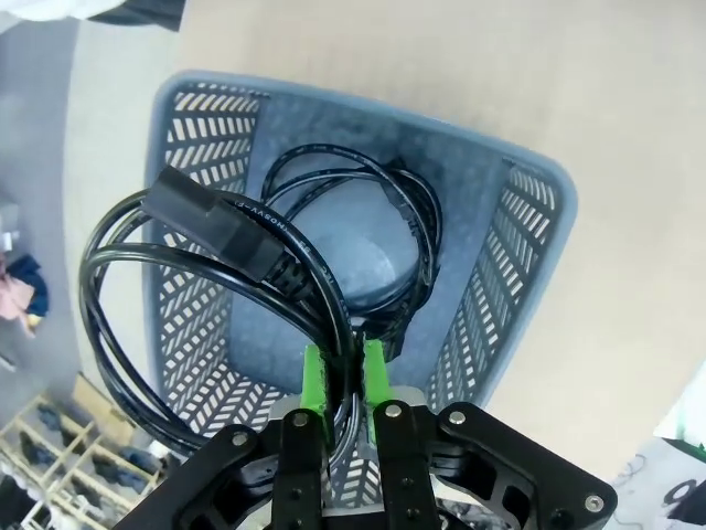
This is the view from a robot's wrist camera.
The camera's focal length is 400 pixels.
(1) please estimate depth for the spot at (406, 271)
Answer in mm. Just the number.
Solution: 328
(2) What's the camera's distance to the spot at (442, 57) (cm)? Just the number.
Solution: 26.0
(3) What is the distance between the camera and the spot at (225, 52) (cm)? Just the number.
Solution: 28.4
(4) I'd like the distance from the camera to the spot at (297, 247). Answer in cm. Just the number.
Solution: 13.2
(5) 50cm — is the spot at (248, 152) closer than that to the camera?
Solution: Yes.
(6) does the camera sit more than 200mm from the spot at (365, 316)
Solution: Yes.
